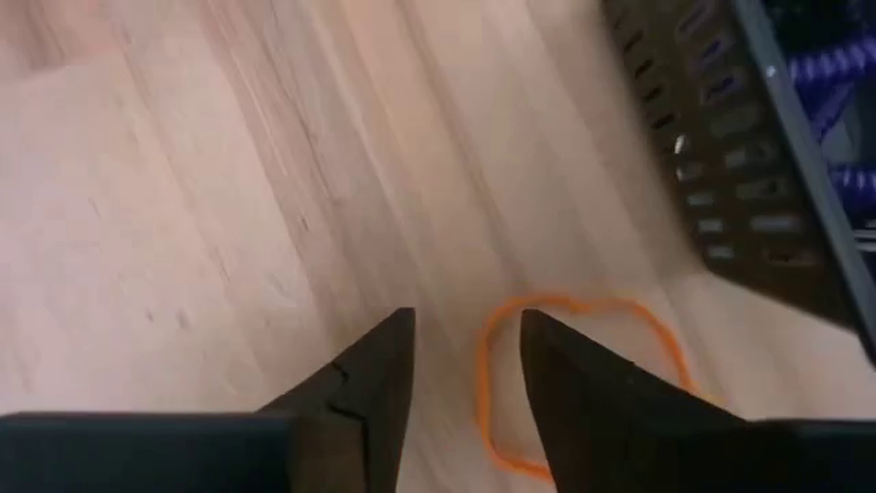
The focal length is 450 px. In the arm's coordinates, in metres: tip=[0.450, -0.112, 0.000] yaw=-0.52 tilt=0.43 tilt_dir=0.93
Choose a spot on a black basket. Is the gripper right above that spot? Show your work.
Black basket: at (743, 165)
Where the gripper would land: (473, 321)
Error right in the picture ≈ 0.046 m
Error up in the picture ≈ 0.033 m
Picture right, in the arm's axes = (cos(yaw), sin(yaw)) = (cos(-0.52), sin(-0.52)) = (0.868, -0.497)
Picture up, in the arm's axes = (-sin(yaw), cos(yaw)) = (0.497, 0.868)
Move = error right × picture right + error up × picture up = 0.046 × (0.868, -0.497) + 0.033 × (0.497, 0.868) = (0.056, 0.006) m
New position = tip + move = (0.450, -0.112) + (0.056, 0.006) = (0.506, -0.106) m
Length of the move = √(0.056² + 0.006²) = 0.056 m
Lined up (within 0.02 m)? 0.056 ≥ 0.02, so no
